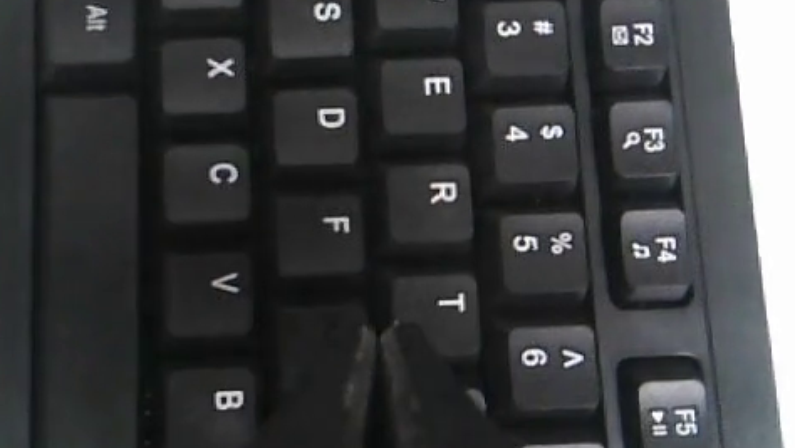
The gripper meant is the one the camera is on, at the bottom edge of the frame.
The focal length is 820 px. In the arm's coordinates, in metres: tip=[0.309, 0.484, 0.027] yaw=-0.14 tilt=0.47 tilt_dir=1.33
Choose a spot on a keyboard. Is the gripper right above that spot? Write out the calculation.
Keyboard: at (284, 79)
Going straight down, the gripper lands at: (368, 410)
Error right in the picture ~ -0.016 m
Error up in the picture ~ 0.057 m
Picture right, in the arm's axes = (cos(yaw), sin(yaw)) = (cos(-0.14), sin(-0.14)) = (0.990, -0.140)
Picture up, in the arm's axes = (-sin(yaw), cos(yaw)) = (0.140, 0.990)
Move = error right * picture right + error up * picture up = -0.016 * (0.990, -0.140) + 0.057 * (0.140, 0.990) = (-0.008, 0.059) m
Target = tip + move = (0.309, 0.484) + (-0.008, 0.059) = (0.301, 0.543) m
Length of the move = sqrt((-0.008)**2 + 0.059**2) = 0.060 m
Lined up (within 0.02 m)? 0.060 >= 0.02, so no
